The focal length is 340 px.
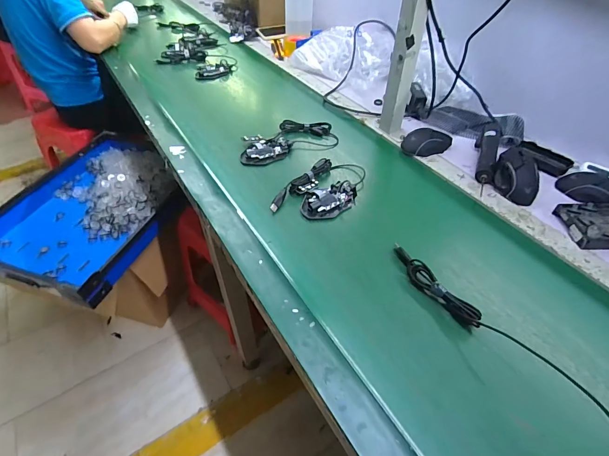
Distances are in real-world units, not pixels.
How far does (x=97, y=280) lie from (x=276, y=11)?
1.050 m

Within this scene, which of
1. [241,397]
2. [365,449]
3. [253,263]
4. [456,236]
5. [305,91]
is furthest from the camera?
[241,397]

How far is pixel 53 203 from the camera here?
107.5 centimetres

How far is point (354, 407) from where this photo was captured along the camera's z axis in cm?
38.9

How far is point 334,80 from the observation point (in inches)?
37.73

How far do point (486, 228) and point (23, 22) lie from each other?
54.65 inches

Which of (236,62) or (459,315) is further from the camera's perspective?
(236,62)

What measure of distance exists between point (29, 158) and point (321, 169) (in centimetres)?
192.4

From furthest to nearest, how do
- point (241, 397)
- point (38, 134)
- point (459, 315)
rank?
1. point (38, 134)
2. point (241, 397)
3. point (459, 315)

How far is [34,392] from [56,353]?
0.130 metres

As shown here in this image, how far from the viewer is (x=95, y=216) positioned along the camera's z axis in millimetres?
1029

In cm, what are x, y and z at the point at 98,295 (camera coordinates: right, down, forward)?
(-51.4, 16.8, 83.9)

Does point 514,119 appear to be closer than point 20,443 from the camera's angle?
Yes

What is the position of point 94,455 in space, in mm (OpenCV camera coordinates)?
(-604, 655, 966)

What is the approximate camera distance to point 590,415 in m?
0.323

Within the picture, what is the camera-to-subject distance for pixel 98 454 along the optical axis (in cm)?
96.8

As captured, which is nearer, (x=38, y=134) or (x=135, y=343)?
(x=135, y=343)

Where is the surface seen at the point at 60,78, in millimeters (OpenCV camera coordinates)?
(-832, -509, 1146)

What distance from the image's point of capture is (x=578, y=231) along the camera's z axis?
1.839ft

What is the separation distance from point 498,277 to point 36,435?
127.8 centimetres

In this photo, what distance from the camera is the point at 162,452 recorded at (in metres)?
0.974

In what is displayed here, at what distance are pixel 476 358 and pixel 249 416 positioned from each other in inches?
31.93

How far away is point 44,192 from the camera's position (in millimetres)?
1076
